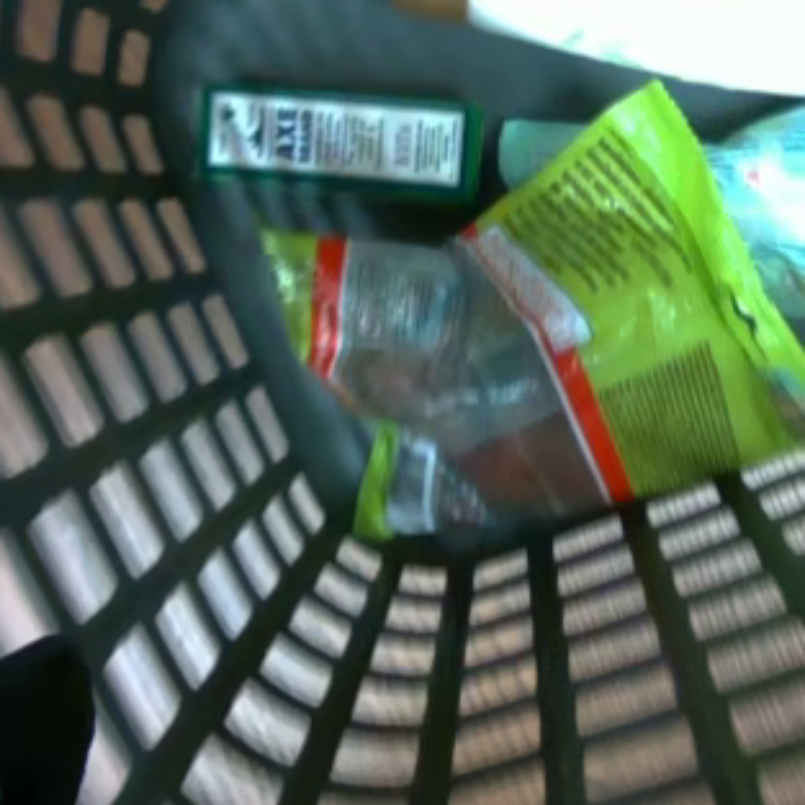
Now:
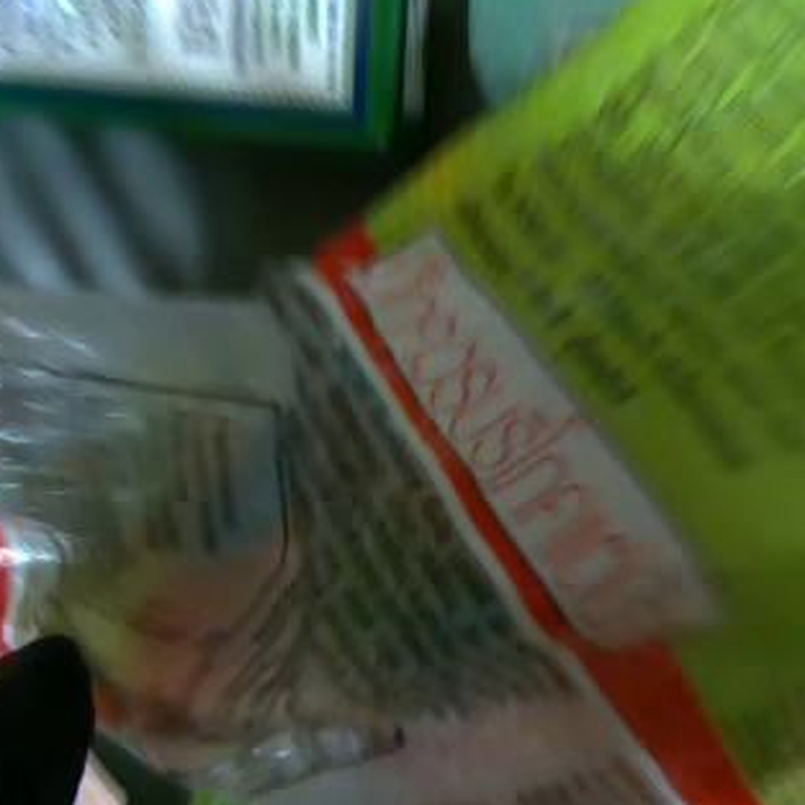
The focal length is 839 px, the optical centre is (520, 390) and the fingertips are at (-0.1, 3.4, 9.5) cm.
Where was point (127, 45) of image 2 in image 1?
[373, 162]
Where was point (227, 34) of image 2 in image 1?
[413, 159]
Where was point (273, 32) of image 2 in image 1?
[430, 158]
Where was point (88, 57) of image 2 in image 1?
[357, 166]
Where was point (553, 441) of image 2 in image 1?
[539, 285]
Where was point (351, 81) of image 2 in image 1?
[458, 176]
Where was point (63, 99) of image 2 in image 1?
[345, 182]
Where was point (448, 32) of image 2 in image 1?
[489, 159]
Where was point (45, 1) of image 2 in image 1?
[342, 146]
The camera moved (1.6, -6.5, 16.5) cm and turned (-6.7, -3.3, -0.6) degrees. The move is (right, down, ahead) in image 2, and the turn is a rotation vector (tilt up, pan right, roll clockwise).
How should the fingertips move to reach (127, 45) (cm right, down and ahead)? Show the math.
Match in image 1: (373, 162)
Lens distortion: small
Without the rotation = (373, 162) rotated by (6.7, 3.3, 0.6) degrees = (421, 54)
Parallax in x = 421 - 127 = 294 px
Pixels from centre = 421 - 520 = -99 px
Depth = (focal length * move right - pixels from centre * move ahead) / parallax = (839 * 1.6 - (-99) * 16.5) / 294 = (1342.4 - (-1633.5)) / 294 = 2975.9 / 294 = 10.1 cm
Right of the camera = (x - centre x) * depth / focal length = (127 - 520) * 10.1 / 839 = -4.7 cm
Down from the camera = (y - centre y) * depth / focal length = (45 - 390) * 10.1 / 839 = -4.2 cm
Offset = (right, down, depth) - fingertips = (-4.7, -4.2, 10.1) - (-0.1, 3.4, 9.5) = (-4.6, -7.6, 0.6) cm
Between the fingers? no
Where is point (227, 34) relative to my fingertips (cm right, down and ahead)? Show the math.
Match in image 1: (413, 159)
Lens distortion: small
Without the rotation = (413, 159) rotated by (6.7, 3.3, 0.6) degrees = (462, 50)
Parallax in x = 462 - 227 = 235 px
Pixels from centre = 462 - 520 = -58 px
Depth = (focal length * move right - pixels from centre * move ahead) / parallax = (839 * 1.6 - (-58) * 16.5) / 235 = (1342.4 - (-957)) / 235 = 2299.4 / 235 = 9.8 cm
Right of the camera = (x - centre x) * depth / focal length = (227 - 520) * 9.8 / 839 = -3.4 cm
Down from the camera = (y - centre y) * depth / focal length = (34 - 390) * 9.8 / 839 = -4.2 cm
Offset = (right, down, depth) - fingertips = (-3.4, -4.2, 9.8) - (-0.1, 3.4, 9.5) = (-3.3, -7.6, 0.3) cm
Between the fingers? no
